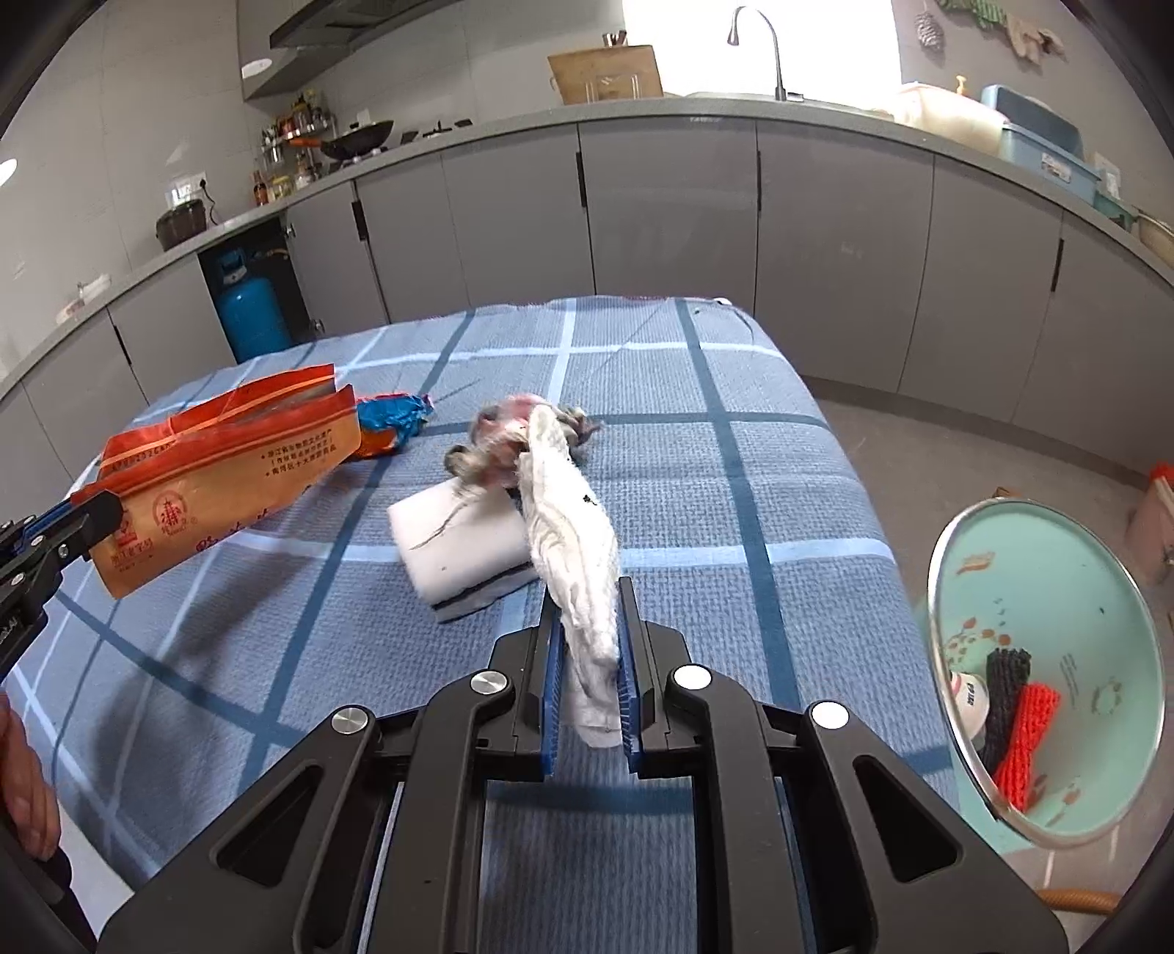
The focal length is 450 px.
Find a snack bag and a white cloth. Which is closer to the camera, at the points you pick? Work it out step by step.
Snack bag: pixel (234, 459), depth ≈ 16.0 cm
White cloth: pixel (569, 528), depth ≈ 12.3 cm
Depths: 12.3 < 16.0
Answer: white cloth
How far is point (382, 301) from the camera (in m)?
1.42
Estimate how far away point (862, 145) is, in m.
0.62
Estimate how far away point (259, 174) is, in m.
1.39
